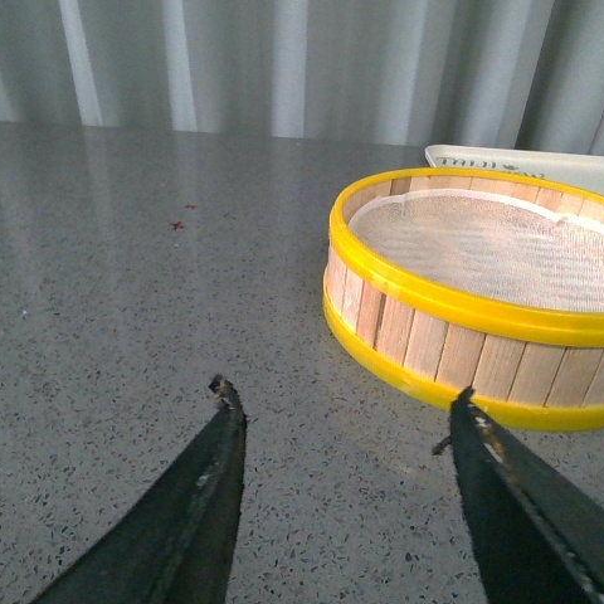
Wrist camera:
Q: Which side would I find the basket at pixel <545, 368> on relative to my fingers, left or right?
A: Easy: right.
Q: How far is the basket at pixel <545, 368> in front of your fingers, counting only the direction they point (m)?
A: I'd say 0.11 metres.
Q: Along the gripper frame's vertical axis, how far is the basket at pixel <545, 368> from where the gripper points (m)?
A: The gripper should go 0.07 metres down.
